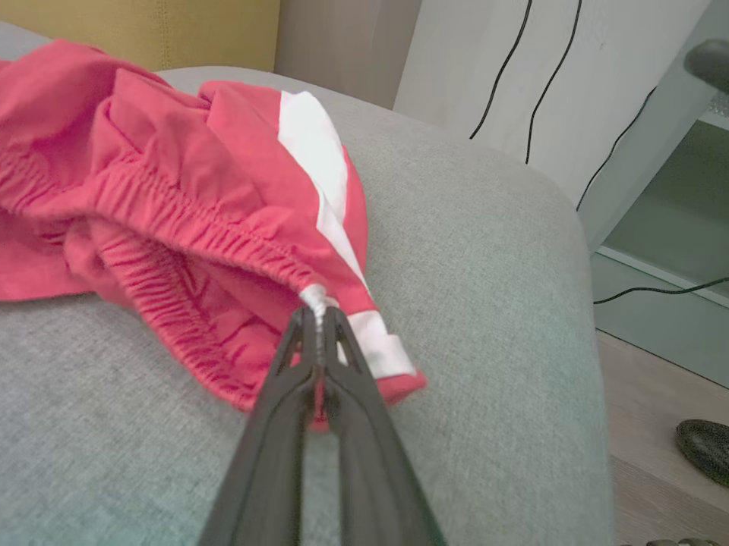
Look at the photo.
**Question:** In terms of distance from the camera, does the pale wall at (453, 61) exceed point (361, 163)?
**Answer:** Yes

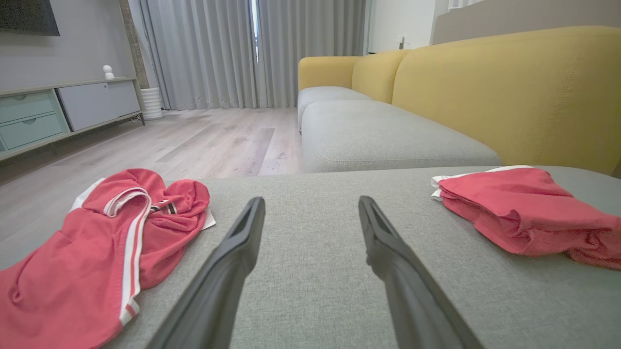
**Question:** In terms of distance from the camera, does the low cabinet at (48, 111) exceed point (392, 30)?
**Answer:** No

